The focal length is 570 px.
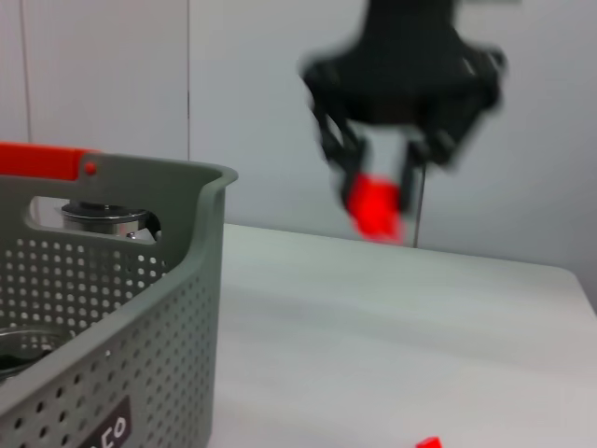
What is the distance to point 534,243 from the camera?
0.82m

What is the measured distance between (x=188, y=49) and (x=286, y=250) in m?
0.35

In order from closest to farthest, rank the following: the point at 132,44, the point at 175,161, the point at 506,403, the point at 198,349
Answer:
1. the point at 198,349
2. the point at 175,161
3. the point at 506,403
4. the point at 132,44

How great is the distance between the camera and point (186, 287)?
1.009ft

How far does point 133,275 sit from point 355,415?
19.8cm

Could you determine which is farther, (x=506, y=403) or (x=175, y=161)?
(x=506, y=403)

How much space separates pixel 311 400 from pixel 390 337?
14.2 centimetres

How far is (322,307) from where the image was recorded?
2.064 feet

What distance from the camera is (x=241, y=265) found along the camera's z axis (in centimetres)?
74.8

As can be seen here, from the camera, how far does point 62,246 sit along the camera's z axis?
43.2 centimetres

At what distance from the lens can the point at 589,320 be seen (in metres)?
0.64

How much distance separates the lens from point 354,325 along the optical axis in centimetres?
59.1

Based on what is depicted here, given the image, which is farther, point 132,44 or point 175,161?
point 132,44

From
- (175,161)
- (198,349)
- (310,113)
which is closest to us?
(198,349)

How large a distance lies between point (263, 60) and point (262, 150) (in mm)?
137

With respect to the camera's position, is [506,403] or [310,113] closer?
[506,403]

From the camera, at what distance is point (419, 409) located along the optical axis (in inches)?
17.64

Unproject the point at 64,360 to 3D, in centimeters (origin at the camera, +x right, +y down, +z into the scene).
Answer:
(-8.0, 4.7, 20.1)

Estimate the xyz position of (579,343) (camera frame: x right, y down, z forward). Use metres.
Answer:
(0.288, 0.116, 0.576)

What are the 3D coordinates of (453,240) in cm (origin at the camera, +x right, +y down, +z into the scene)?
(24.1, 1.9, 84.9)

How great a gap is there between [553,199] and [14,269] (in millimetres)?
679

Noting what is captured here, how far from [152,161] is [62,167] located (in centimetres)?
7.5

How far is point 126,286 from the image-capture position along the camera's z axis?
1.392 feet
